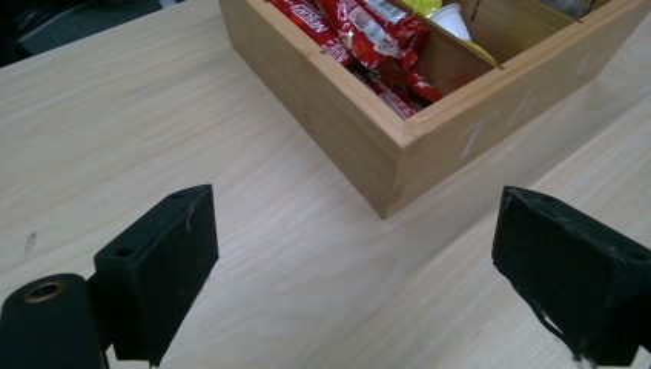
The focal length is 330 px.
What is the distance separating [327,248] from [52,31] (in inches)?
75.73

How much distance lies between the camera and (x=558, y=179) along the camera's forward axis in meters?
0.224

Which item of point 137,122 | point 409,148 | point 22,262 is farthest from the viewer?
point 137,122

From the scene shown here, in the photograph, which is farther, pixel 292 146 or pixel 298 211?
pixel 292 146

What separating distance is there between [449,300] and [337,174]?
0.106 metres

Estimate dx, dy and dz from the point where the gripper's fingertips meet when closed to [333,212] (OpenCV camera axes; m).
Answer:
(-0.004, 0.011, 0.105)

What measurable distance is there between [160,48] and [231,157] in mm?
166

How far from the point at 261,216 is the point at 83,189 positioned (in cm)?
13.5

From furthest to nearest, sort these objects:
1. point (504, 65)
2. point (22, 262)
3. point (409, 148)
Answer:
point (22, 262), point (504, 65), point (409, 148)

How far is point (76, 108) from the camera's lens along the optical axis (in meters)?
0.285

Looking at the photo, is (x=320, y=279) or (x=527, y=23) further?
(x=527, y=23)

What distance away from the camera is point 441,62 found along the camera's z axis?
0.211 metres

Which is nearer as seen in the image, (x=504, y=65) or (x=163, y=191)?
(x=504, y=65)

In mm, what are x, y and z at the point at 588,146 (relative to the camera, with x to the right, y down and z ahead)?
(189, -27, 237)

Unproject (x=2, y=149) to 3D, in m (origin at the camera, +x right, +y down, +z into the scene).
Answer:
(-0.258, -0.028, 0.264)

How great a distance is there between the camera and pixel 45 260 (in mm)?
211

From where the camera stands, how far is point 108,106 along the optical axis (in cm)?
28.5

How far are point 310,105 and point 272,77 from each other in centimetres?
6.0

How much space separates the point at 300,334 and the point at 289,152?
125 mm

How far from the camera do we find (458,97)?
0.549 feet

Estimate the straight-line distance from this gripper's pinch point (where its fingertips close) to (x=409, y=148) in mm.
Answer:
59

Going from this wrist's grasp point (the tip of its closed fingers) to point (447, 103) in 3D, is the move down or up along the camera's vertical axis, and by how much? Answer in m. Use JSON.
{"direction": "up", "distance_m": 0.048}

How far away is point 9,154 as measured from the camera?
26.1 cm

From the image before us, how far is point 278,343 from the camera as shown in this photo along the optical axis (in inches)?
7.03

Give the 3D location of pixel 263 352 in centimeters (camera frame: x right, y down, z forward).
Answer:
(-3.3, 8.9, 17.7)

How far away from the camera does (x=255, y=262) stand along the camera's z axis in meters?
0.203

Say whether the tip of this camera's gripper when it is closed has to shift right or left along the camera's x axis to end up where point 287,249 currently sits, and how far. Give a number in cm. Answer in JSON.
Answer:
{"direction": "left", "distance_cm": 3.3}
